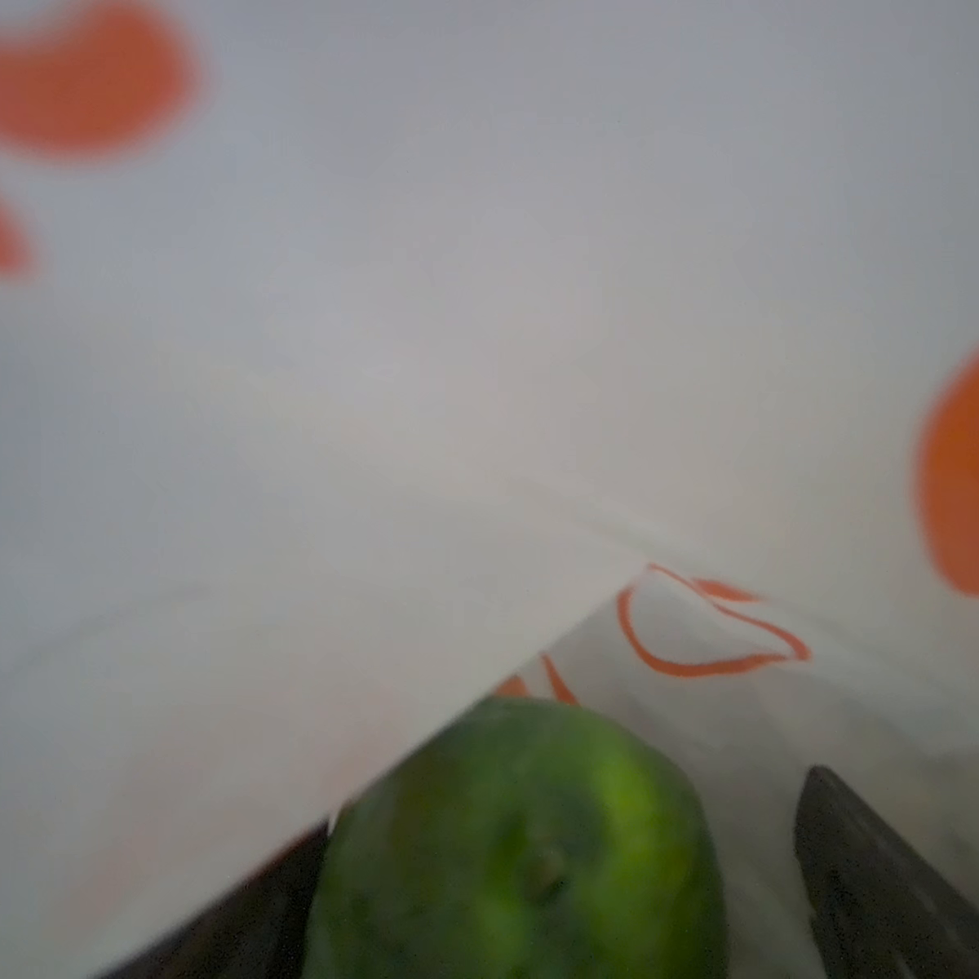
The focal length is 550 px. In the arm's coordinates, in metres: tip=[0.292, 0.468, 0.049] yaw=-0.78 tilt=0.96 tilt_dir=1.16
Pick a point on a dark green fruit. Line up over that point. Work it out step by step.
Dark green fruit: at (521, 847)
Where the gripper would land: (558, 797)
Offset right in the image ≈ 0.006 m, after correcting for the viewing angle (in raw pixels, the point is left of the landing spot)
Offset up in the image ≈ -0.003 m
Image right, in the arm's axes = (cos(yaw), sin(yaw)) = (cos(-0.78), sin(-0.78)) = (0.711, -0.703)
Image up, in the arm's axes = (-sin(yaw), cos(yaw)) = (0.703, 0.711)
Move = offset right × image right + offset up × image up = 0.006 × (0.711, -0.703) + (-0.003) × (0.703, 0.711) = (0.002, -0.006) m
New position = tip + move = (0.292, 0.468) + (0.002, -0.006) = (0.294, 0.462) m
Distance to move = √(0.002² + (-0.006)²) = 0.006 m
Lined up before the move (within 0.02 m)? 0.006 < 0.02, so yes
